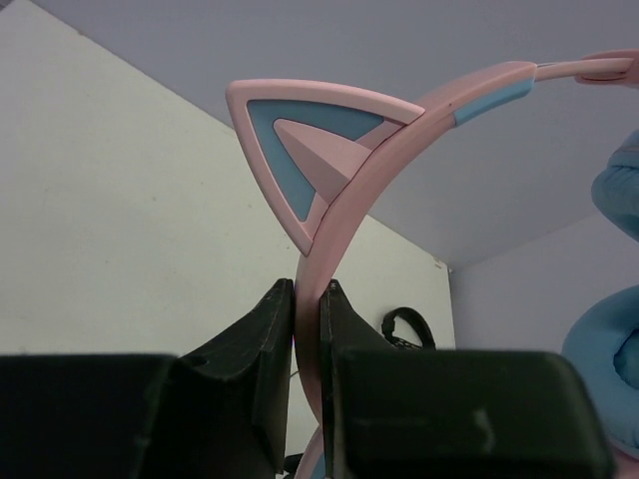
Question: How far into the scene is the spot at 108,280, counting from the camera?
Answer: 52.4 cm from the camera.

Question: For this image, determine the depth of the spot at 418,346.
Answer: I'd estimate 85.6 cm.

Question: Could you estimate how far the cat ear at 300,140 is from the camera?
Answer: It's roughly 10.8 cm from the lens.

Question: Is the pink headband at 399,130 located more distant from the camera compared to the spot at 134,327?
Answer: No.

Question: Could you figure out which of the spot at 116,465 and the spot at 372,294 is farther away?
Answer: The spot at 372,294 is more distant.

